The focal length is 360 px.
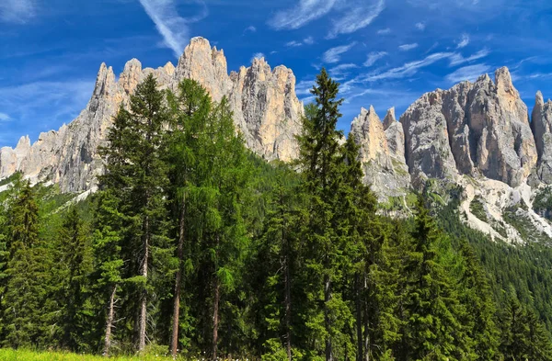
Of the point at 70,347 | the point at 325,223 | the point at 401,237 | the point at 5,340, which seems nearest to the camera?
the point at 325,223

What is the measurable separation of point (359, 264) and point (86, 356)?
1360 cm

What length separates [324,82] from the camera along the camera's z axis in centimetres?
1856

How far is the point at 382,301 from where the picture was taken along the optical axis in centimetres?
2144

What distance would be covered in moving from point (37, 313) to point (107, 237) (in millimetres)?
13499

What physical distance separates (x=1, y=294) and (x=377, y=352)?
87.7ft

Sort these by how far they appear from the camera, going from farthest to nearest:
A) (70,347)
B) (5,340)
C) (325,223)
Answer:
(70,347) > (5,340) > (325,223)

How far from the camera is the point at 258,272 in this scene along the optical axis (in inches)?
910

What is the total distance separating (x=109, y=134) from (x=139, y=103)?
81.8 inches

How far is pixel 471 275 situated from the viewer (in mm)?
33250

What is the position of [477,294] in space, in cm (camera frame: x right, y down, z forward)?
(1855, 1048, 3291)

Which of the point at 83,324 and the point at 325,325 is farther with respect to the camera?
the point at 83,324

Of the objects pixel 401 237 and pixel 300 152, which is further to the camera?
pixel 401 237

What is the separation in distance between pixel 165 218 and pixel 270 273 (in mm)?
7723

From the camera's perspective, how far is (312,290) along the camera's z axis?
1962cm

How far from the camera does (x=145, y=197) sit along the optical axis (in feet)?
53.5

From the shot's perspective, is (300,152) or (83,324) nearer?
(300,152)

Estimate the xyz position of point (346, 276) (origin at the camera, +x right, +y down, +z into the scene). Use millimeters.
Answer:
(4025, 5472, 20484)

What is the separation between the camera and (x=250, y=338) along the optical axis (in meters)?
23.6

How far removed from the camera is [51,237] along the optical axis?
1185 inches

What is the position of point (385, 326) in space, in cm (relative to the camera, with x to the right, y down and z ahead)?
(630, 845, 2069)

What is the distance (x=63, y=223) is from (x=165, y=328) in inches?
619

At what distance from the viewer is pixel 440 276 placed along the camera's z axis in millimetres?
22781
